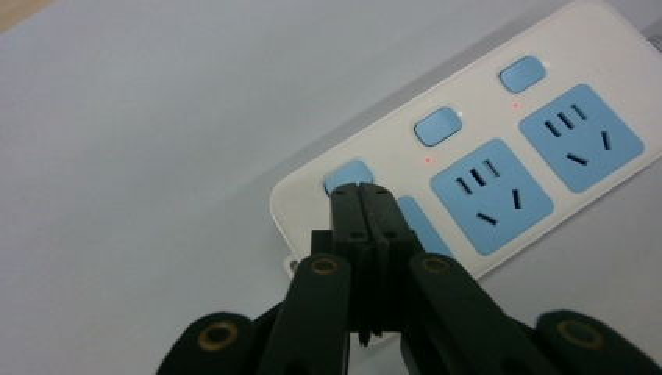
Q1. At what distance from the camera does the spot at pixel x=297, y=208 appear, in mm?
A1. 131

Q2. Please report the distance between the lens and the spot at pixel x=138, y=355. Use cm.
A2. 15.0

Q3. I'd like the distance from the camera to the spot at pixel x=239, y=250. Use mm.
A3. 159

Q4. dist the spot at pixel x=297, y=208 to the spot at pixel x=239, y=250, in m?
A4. 0.046

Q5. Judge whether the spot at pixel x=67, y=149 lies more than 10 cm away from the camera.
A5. yes

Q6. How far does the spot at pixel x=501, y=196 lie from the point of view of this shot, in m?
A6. 0.126

